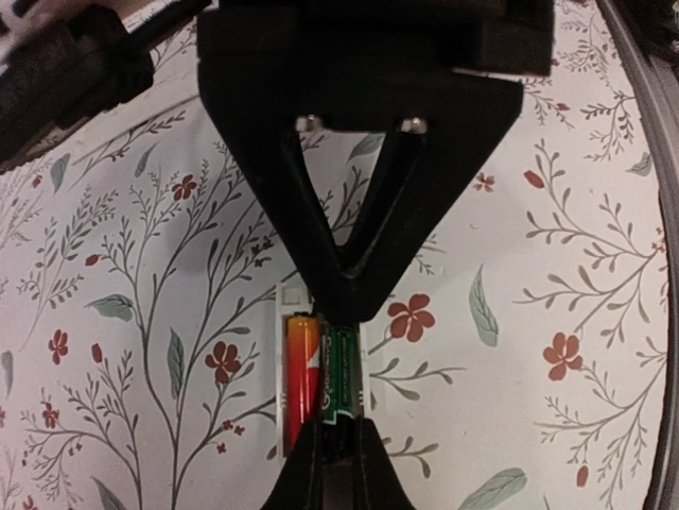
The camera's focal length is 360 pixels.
The spot at pixel (378, 277) has a depth from the camera of 103 millimeters.
The spot at pixel (465, 420) is at a depth of 113 millimeters.
Taking depth into account, the spot at pixel (628, 73) and the spot at pixel (378, 277) are 243 millimeters apart.
The Euclidean distance from the spot at pixel (520, 269) to the spot at pixel (395, 94) measures 99 millimeters.
From the lens, the spot at pixel (395, 94) is about 66 millimeters away.
